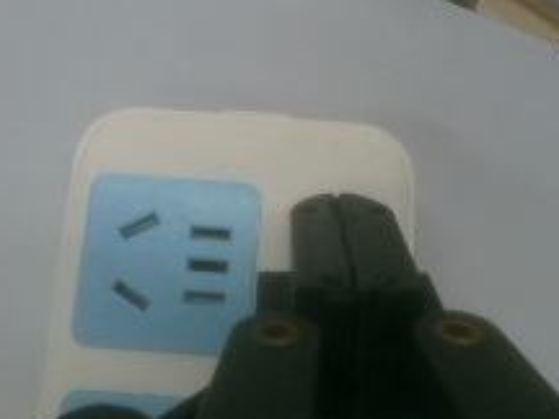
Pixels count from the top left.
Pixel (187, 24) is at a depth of 15.1 cm.
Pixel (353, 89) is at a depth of 14.9 cm.
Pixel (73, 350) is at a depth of 10.9 cm.
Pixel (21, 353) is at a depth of 13.7 cm.
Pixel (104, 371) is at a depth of 10.8 cm.
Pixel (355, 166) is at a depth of 11.6 cm.
